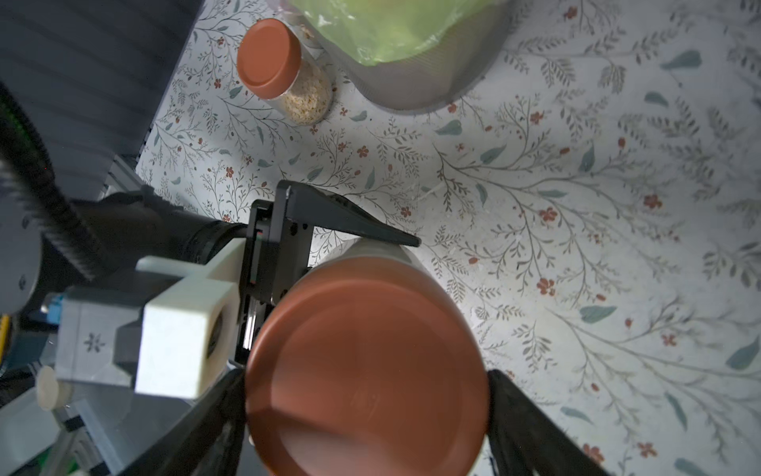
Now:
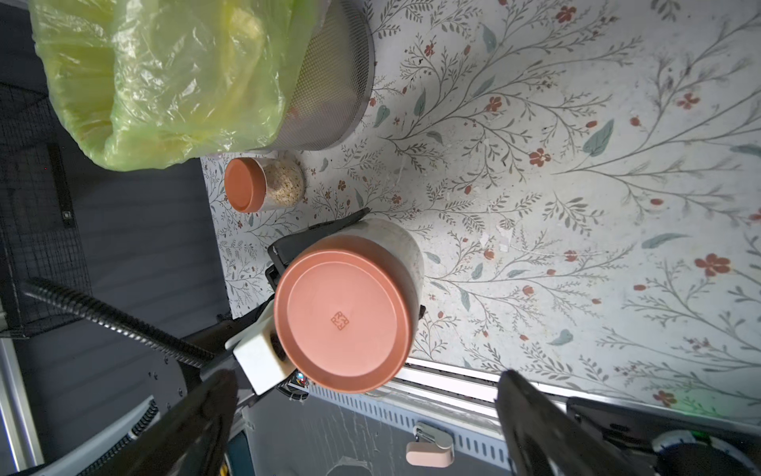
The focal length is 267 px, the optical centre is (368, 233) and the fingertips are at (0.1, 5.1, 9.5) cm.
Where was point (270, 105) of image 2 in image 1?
[410, 34]
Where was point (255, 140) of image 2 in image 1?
[356, 45]
